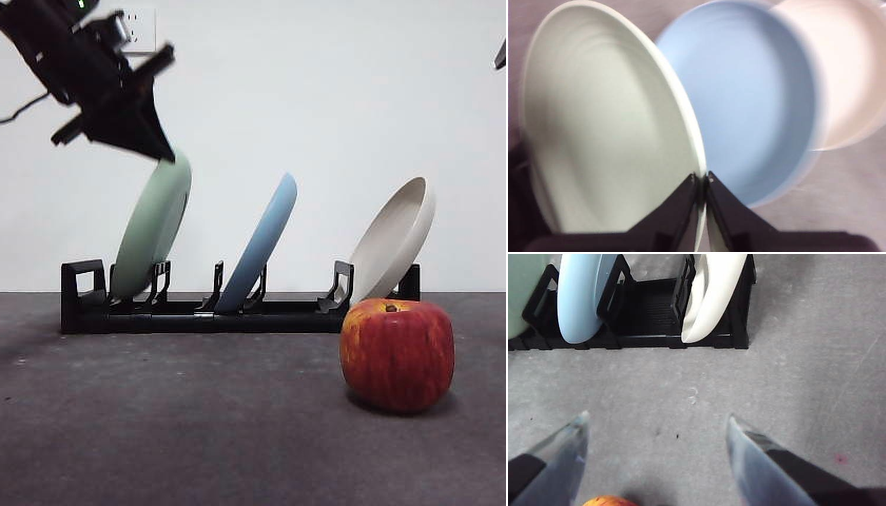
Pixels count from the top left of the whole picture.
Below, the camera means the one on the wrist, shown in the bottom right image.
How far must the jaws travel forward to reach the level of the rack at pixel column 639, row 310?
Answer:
37.2 cm
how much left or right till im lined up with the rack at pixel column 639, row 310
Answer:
Left by 2.8 cm
